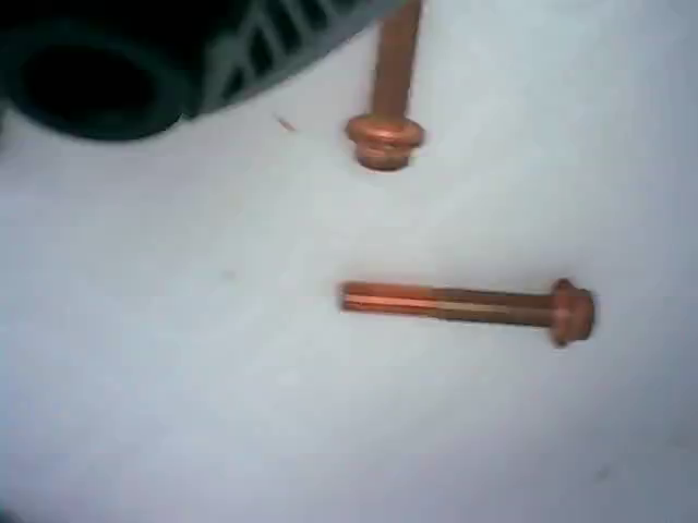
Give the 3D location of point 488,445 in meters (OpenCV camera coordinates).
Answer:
(0.066, 0.086, 0.224)

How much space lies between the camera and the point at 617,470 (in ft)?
0.731

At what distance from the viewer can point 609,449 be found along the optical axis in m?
0.223

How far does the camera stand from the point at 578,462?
224 millimetres

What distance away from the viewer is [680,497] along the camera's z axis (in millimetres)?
220

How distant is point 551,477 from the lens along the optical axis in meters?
0.224

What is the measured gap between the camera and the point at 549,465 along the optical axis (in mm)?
224

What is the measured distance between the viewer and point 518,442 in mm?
224

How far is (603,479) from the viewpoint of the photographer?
223mm

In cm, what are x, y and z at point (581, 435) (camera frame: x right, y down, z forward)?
(10.7, 8.2, 22.3)

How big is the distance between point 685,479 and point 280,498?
18.2cm
